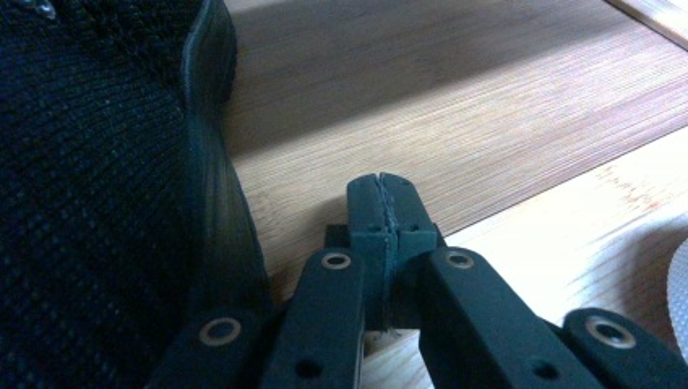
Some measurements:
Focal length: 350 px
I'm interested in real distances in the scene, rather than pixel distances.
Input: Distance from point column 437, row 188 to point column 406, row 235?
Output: 5.3 cm
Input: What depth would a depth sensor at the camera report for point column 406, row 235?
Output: 7.4 cm
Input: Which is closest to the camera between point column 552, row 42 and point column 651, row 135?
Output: point column 651, row 135
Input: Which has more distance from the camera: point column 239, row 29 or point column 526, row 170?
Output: point column 239, row 29
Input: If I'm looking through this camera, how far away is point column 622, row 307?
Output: 10.2 cm
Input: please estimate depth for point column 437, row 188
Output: 12.2 cm
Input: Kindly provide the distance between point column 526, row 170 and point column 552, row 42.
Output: 8.1 cm
